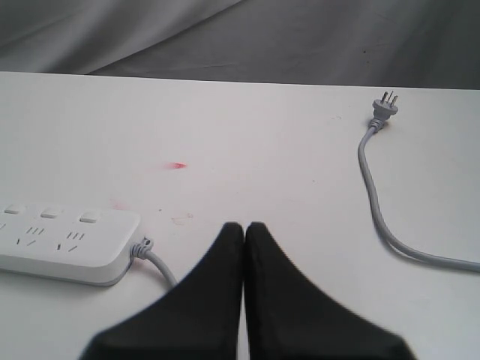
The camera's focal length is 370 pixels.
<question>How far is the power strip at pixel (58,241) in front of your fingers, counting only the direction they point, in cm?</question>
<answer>18.3 centimeters</answer>
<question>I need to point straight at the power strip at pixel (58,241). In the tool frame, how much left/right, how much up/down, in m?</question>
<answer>Left 0.157 meters, down 0.104 meters</answer>
